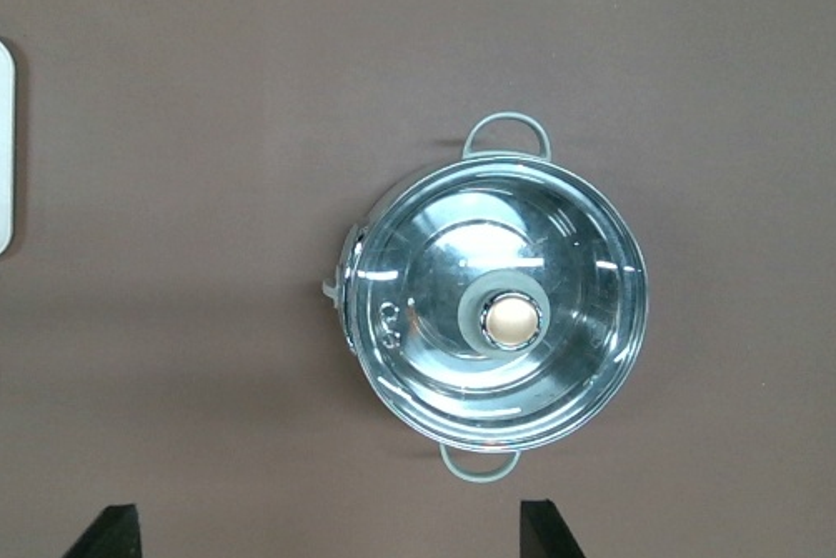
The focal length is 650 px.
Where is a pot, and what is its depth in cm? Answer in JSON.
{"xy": [498, 310], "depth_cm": 46.7}
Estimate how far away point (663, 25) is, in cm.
61.8
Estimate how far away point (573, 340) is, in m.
0.575
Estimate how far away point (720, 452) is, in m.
0.673
